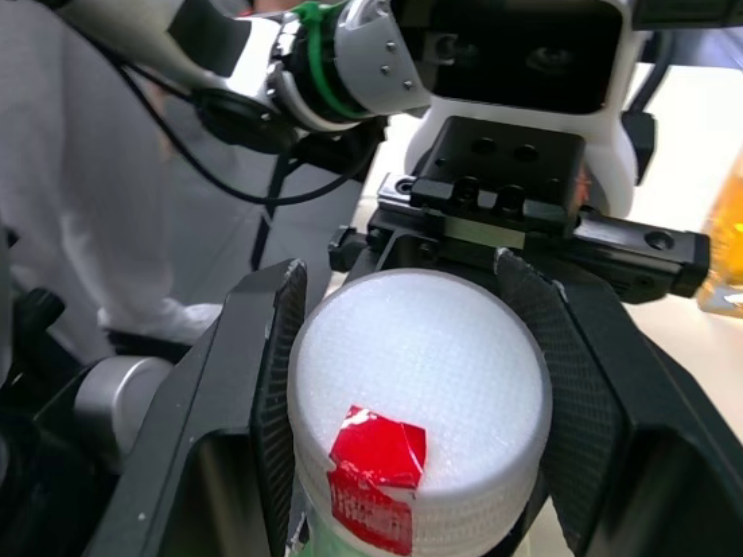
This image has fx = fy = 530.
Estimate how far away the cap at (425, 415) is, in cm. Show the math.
Real size ≈ 3.5 cm
Opposite edges: (290, 415), (551, 415)
Size in the image = 551 - 290 = 261 px
Depth = focal length × real size / size in the image = 530 × 3.5 / 261 = 7.1 cm
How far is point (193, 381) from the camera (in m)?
0.066
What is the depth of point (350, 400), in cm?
7.2
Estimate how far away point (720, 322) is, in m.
0.321
